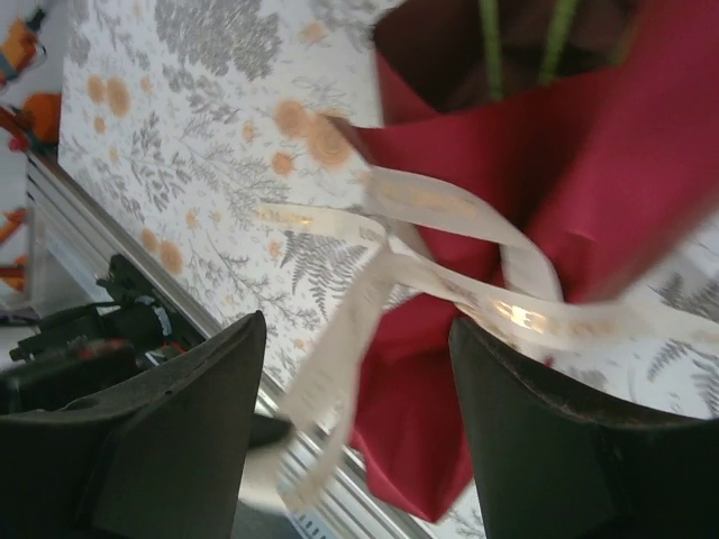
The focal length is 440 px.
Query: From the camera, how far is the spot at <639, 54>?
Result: 17.0 cm from the camera.
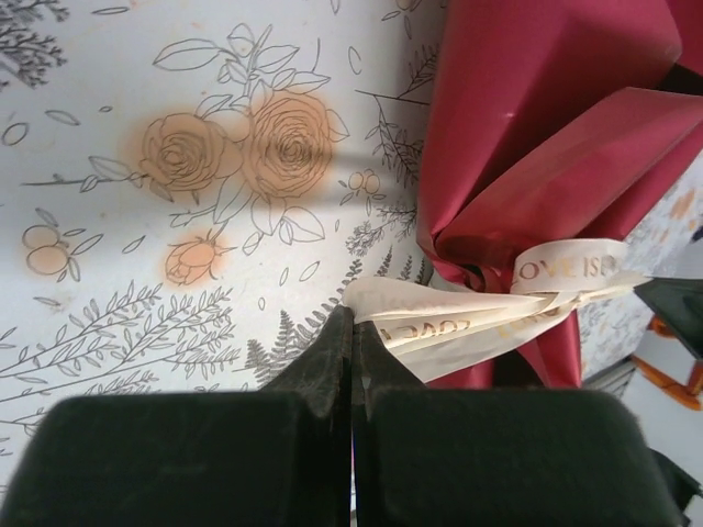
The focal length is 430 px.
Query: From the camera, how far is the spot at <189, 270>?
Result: 16.1 cm from the camera.
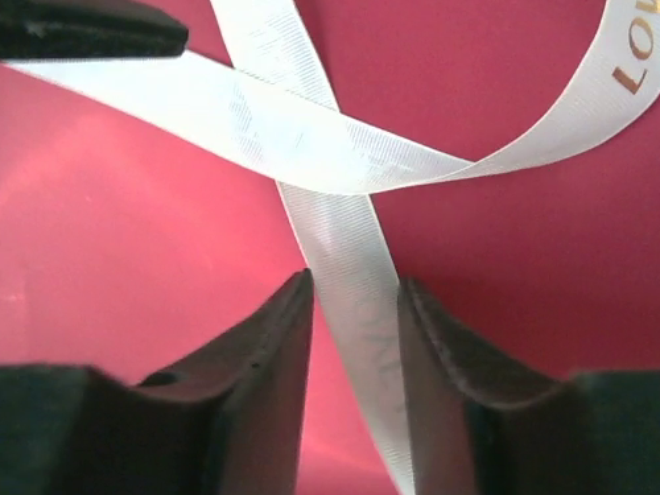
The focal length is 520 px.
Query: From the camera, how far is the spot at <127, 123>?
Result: 16.0 cm from the camera.
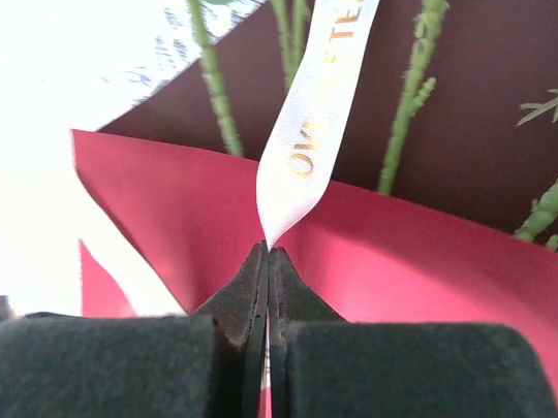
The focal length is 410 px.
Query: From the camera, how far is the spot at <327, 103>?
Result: 14.4 cm from the camera.
